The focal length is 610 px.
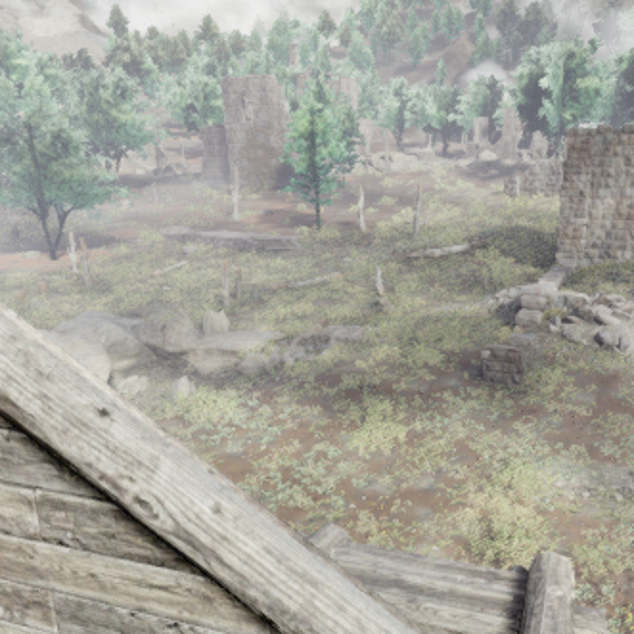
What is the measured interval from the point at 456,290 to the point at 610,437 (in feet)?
51.0

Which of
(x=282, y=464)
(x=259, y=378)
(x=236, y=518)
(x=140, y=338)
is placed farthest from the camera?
(x=140, y=338)

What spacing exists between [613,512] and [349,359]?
435 inches

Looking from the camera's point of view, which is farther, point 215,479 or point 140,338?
point 140,338

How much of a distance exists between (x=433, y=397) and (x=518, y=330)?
5.08 metres

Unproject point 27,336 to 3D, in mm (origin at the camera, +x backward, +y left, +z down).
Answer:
(-3370, 1424, 131)

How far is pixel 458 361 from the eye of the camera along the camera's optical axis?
1967 cm

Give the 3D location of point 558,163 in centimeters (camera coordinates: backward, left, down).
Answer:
(-4976, -1959, -1212)

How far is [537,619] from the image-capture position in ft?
13.1

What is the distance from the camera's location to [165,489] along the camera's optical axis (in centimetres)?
301

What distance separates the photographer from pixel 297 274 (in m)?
37.4

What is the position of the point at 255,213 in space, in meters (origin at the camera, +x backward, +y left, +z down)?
(-61.94, 5.30, -9.21)

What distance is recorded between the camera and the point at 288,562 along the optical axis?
2.89 meters

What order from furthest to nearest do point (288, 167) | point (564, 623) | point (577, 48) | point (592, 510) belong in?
point (288, 167) > point (577, 48) > point (592, 510) > point (564, 623)

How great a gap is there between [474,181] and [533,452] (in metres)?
50.1

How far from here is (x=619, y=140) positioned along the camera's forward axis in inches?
1132

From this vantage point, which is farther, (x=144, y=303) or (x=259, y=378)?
(x=144, y=303)

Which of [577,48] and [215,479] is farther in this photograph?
[577,48]

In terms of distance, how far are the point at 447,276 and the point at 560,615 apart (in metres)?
29.0

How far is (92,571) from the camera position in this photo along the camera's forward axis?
3561 mm

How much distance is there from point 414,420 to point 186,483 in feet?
46.2

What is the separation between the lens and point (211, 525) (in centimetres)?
294

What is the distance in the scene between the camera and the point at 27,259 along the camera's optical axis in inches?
2054
